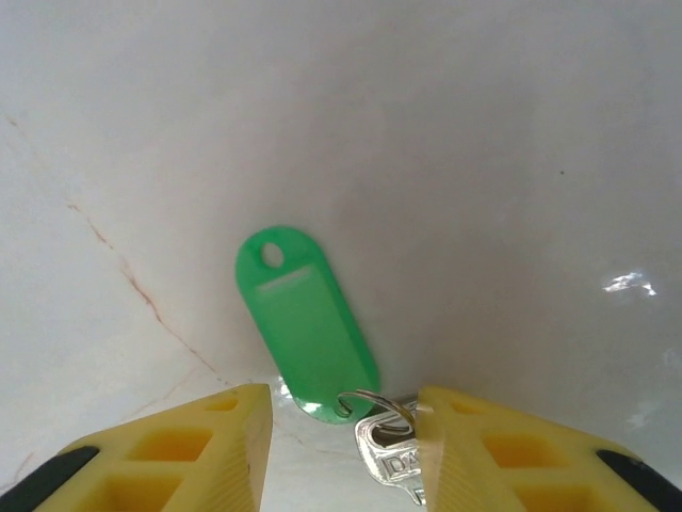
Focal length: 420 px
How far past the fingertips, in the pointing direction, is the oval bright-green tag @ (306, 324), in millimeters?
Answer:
Approximately 6 millimeters
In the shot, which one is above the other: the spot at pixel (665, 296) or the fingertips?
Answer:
The spot at pixel (665, 296)
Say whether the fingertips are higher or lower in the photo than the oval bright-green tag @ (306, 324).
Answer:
Lower
